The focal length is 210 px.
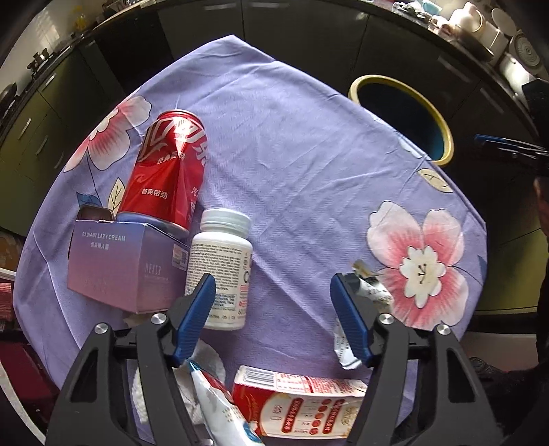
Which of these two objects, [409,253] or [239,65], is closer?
[409,253]

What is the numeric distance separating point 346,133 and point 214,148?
0.147m

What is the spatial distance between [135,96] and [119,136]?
66 mm

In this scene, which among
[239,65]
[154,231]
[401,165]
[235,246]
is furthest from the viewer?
[239,65]

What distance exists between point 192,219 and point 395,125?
50.1 cm

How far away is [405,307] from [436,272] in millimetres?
55

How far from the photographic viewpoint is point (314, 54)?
0.535 meters

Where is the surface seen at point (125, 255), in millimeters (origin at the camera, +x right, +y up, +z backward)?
(-86, -18, -101)

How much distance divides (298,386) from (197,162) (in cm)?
19.9

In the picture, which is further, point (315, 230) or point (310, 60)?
point (310, 60)

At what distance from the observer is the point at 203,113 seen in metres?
0.223

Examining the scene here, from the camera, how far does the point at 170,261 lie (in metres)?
0.137

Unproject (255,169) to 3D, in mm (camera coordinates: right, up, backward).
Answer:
(-17, 53, -201)

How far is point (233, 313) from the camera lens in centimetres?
12.9

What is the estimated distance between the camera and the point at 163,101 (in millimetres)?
227

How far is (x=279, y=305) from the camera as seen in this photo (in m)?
0.166

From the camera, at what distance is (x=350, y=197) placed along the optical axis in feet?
0.634

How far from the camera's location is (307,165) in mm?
202

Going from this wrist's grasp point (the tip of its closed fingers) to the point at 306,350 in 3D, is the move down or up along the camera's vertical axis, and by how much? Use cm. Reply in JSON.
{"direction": "down", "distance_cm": 7.2}

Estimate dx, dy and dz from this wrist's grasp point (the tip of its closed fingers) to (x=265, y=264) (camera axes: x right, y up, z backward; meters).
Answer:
(-0.006, 0.002, -0.045)

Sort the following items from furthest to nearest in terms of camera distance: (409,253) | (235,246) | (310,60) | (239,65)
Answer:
(310,60), (239,65), (409,253), (235,246)

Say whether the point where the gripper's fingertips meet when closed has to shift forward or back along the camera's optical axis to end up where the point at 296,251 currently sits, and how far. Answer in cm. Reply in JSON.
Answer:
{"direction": "forward", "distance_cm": 4.8}

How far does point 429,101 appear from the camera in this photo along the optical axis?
48.4 centimetres

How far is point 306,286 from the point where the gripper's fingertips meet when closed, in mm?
51

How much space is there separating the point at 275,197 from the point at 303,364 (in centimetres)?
15.2

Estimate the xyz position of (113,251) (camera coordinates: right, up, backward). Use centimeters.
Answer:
(-9.7, -1.6, -10.1)

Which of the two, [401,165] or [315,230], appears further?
[401,165]
